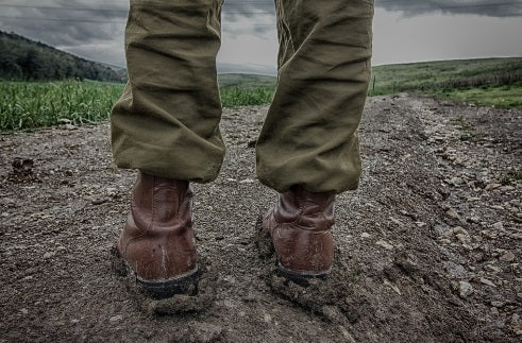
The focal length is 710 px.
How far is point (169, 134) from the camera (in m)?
0.888
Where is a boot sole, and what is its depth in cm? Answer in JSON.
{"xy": [170, 286], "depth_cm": 92.8}
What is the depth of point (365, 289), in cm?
104.9
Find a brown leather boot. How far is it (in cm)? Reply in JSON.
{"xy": [161, 236], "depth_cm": 92.1}
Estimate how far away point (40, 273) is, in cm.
103.6
